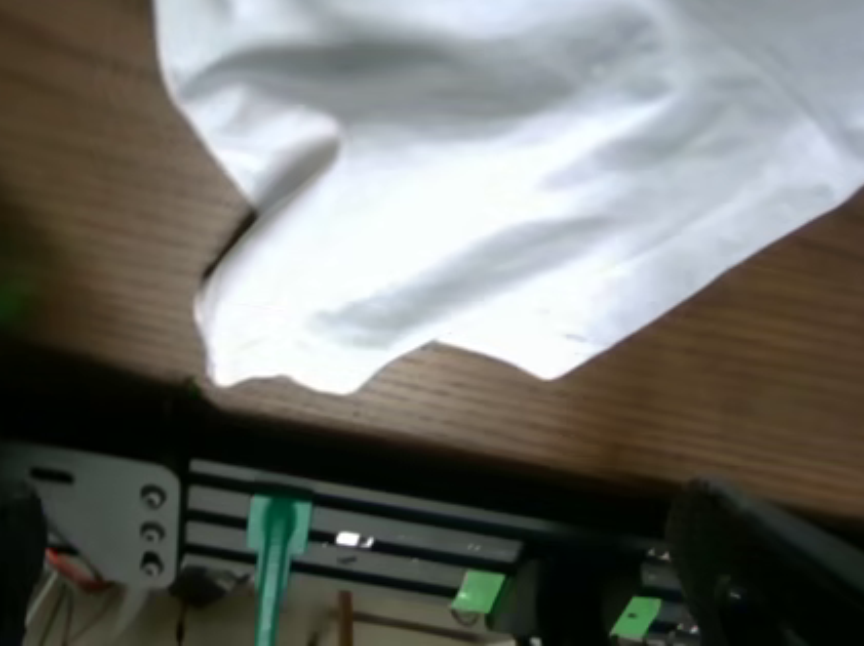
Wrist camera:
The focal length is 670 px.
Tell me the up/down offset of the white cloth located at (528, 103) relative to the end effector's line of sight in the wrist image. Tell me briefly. Offset is 3.5 centimeters up.
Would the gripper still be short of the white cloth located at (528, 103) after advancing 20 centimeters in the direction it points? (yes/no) No.
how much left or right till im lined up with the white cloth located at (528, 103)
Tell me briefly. From here, 4.7 centimeters right.
